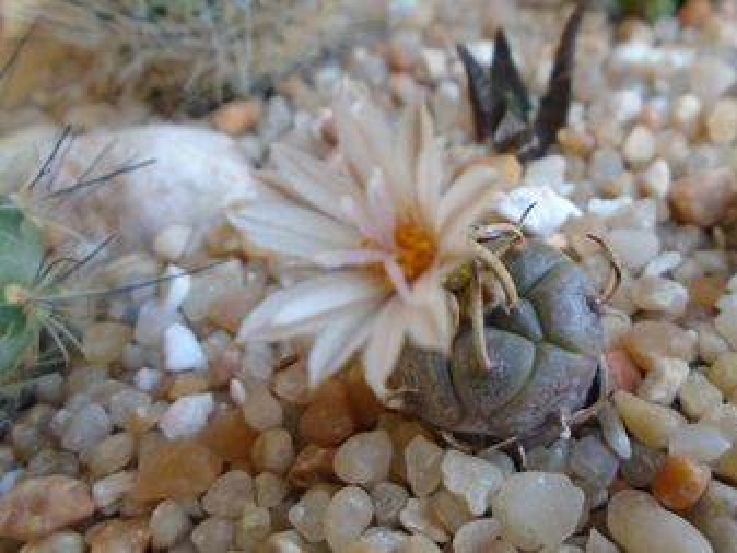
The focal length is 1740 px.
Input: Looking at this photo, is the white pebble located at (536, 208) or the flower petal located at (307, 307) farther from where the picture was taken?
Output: The white pebble is further away.
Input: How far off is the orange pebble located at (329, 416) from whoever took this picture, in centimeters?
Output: Its depth is about 19 centimeters.
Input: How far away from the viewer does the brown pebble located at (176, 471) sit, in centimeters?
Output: Somewhere near 19 centimeters.
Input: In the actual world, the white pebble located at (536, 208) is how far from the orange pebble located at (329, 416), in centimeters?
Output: Best guess: 4 centimeters.
